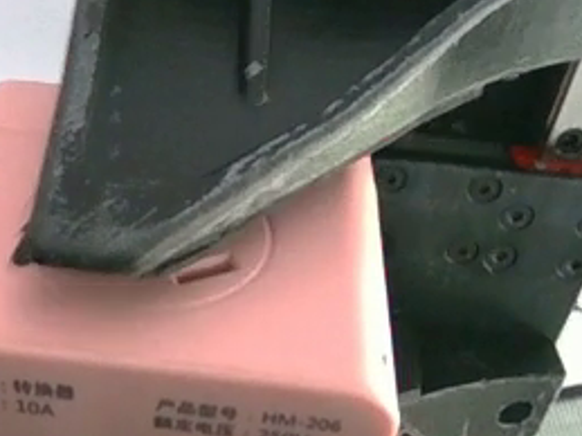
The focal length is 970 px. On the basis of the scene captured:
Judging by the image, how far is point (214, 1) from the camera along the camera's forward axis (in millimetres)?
140

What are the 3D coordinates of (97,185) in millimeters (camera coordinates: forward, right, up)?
(105, -21, 4)

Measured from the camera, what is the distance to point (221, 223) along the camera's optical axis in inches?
4.28

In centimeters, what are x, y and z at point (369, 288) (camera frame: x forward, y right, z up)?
(11.5, 0.9, -0.8)

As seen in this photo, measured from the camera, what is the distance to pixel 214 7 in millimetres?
139

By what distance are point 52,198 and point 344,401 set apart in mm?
38

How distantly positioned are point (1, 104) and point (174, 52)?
0.027m

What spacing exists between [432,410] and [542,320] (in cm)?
3.3

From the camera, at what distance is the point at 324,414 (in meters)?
0.103

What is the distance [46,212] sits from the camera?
10.1 cm

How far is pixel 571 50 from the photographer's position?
0.154m

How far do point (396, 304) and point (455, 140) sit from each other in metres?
0.036

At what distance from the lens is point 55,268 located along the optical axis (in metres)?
0.107

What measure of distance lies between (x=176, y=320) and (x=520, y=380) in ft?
0.391

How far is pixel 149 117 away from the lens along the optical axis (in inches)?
4.57

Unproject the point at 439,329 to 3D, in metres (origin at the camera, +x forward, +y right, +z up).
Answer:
(0.212, 0.030, -0.024)

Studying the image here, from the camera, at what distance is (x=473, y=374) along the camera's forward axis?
20.2 cm
